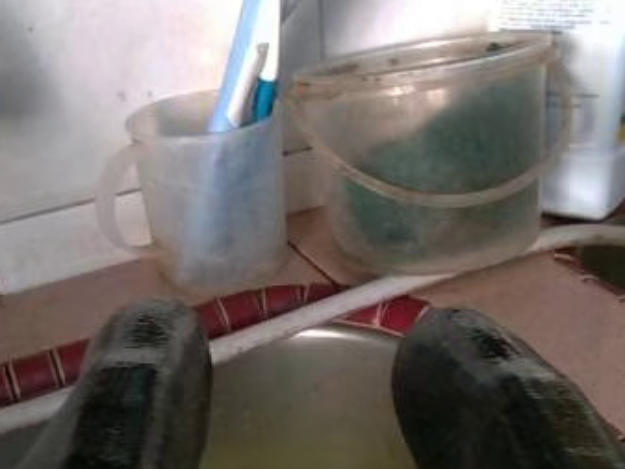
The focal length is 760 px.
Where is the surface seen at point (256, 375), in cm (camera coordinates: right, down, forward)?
(-2.5, 6.2, 32.4)

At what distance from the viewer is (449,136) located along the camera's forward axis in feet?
1.00

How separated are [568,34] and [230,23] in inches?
6.18

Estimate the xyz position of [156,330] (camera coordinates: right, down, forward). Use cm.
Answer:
(-1.9, 1.1, 8.7)

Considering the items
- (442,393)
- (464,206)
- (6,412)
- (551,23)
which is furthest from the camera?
(551,23)

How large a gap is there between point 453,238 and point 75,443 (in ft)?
0.90

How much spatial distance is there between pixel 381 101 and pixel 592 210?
0.488ft

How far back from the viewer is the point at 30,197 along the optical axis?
0.35 metres

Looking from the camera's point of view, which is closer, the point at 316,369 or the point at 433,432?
the point at 433,432

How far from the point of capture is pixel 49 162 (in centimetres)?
34.4

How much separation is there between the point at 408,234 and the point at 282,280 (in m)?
0.06

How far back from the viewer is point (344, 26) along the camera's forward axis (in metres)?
0.39

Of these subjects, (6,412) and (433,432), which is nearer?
(433,432)

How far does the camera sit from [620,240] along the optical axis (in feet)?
1.26

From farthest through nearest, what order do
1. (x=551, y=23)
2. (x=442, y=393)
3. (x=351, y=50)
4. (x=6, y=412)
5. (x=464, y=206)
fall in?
(x=351, y=50) > (x=551, y=23) > (x=464, y=206) > (x=6, y=412) > (x=442, y=393)

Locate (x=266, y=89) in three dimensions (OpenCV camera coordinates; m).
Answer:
(-0.020, -0.060, 0.311)

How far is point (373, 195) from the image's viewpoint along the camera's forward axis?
0.32 metres

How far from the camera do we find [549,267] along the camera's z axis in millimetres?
350

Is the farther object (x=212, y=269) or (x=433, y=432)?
(x=212, y=269)

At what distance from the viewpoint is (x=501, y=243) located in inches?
13.32

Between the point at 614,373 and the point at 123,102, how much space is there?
241mm

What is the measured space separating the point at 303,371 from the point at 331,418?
0.095ft

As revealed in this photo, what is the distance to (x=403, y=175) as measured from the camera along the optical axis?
31.0 cm
